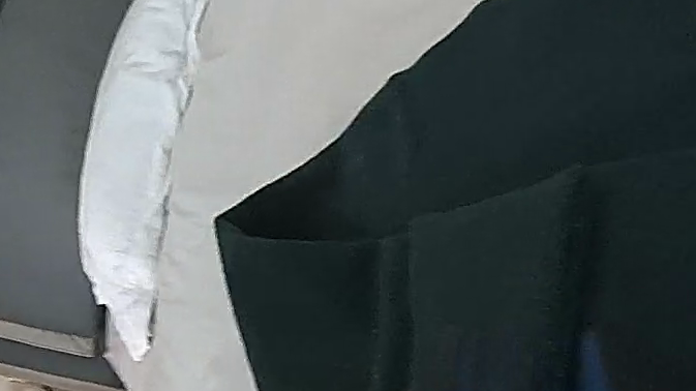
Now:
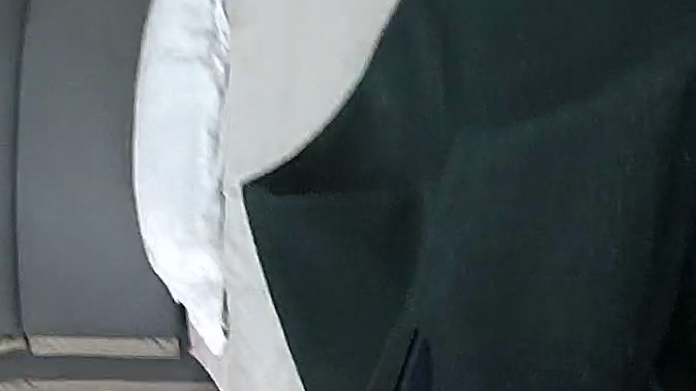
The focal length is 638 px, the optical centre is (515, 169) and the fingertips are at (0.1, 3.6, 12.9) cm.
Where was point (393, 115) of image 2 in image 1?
[363, 177]
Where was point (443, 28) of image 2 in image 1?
[414, 118]
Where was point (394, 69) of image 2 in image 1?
[369, 140]
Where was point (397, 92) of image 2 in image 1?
[369, 159]
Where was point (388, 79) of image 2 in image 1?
[363, 147]
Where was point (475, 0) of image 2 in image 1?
[442, 102]
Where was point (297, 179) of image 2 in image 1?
[278, 216]
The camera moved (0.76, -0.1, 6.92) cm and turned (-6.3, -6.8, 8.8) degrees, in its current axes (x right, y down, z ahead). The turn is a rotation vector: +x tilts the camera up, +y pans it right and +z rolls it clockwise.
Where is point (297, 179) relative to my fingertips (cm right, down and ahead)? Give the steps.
In image 1: (278, 216)
Lens distortion: too large to triangulate
Depth: about 25.4 cm
Right of the camera: about -9.1 cm
Down from the camera: about 0.4 cm
Offset = (right, down, depth) - fingertips = (-9.1, 0.4, 25.4) - (0.1, 3.6, 12.9) = (-9.2, -3.2, 12.5) cm
If I closed now, would that point be between the fingertips? no
